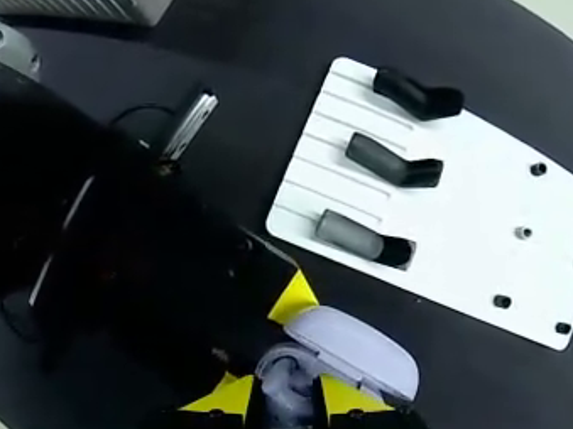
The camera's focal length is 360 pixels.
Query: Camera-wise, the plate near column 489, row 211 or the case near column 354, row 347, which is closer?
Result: case
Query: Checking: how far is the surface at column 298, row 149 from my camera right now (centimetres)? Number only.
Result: 26.7
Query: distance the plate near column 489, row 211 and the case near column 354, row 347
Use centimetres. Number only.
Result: 21.6
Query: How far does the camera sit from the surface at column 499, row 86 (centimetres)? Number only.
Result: 27.6
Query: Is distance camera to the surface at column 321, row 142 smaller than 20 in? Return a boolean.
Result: true
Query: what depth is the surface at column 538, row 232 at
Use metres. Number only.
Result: 0.254
